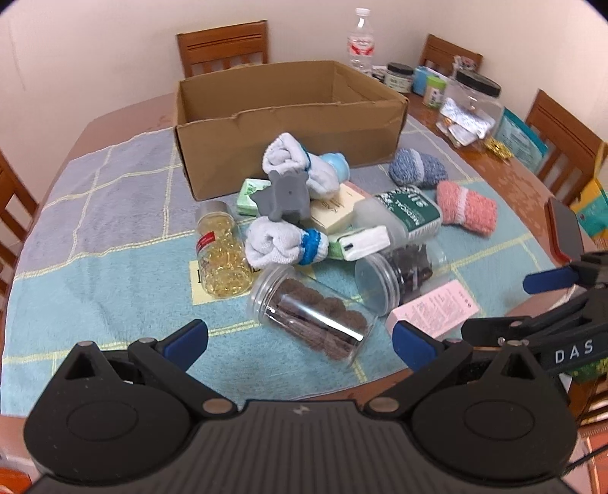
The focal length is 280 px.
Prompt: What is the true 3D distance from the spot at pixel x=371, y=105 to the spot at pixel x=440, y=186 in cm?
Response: 13.0 cm

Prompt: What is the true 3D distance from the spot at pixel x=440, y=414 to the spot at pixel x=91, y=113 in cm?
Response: 144.0 cm

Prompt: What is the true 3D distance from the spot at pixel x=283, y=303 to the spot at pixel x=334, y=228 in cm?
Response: 11.1 cm

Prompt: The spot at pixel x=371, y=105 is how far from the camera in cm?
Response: 29.3 cm

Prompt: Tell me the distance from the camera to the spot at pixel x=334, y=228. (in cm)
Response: 28.2 cm

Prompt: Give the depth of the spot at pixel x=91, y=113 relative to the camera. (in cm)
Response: 88.3 cm

